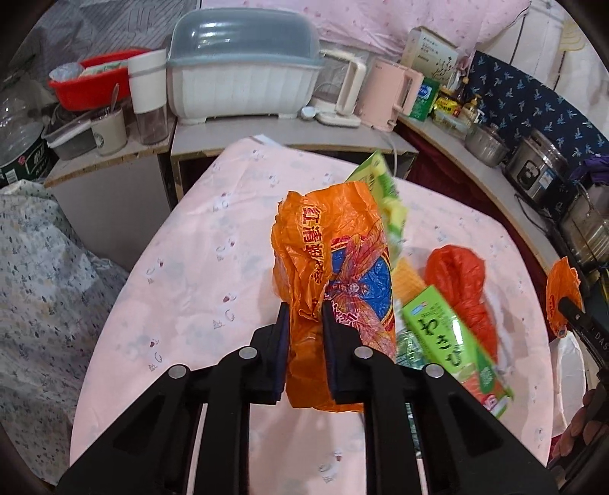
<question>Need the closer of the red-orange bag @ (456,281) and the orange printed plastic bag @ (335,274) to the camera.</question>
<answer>The orange printed plastic bag is nearer.</answer>
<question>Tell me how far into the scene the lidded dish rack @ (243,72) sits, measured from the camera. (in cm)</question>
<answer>Looks like 40.6cm.</answer>
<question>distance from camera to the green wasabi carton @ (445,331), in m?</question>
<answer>The green wasabi carton @ (445,331) sits about 0.181m away.</answer>
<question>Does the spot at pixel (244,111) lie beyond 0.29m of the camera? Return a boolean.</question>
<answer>True</answer>
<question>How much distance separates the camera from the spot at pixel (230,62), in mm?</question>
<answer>That's 372mm.</answer>
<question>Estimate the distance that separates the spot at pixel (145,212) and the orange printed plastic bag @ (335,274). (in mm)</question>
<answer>It's about 568mm.</answer>
